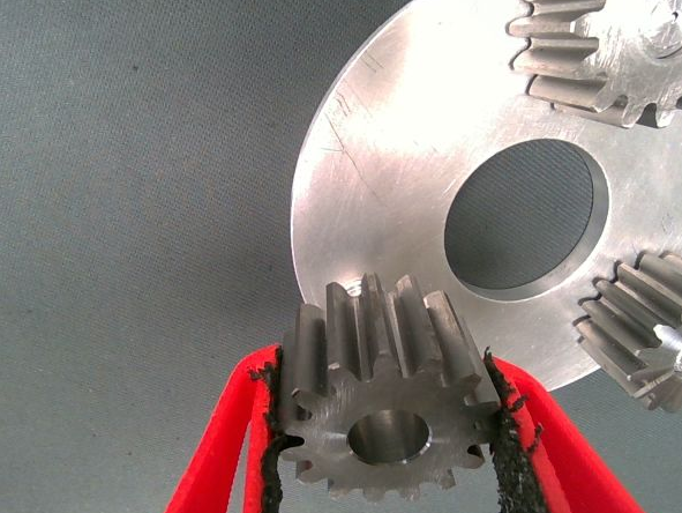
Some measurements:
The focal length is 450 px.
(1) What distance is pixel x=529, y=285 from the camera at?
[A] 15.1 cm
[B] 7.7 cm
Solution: A
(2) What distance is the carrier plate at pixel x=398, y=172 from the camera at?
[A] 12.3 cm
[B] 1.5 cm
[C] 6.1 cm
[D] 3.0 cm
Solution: A
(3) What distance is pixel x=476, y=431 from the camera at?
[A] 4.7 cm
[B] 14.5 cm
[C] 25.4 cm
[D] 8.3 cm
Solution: D
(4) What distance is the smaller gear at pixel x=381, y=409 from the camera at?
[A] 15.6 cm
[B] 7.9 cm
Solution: B
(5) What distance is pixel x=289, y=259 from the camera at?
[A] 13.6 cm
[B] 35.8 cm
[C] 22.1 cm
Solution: A
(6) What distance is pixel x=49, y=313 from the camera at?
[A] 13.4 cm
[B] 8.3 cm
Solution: A
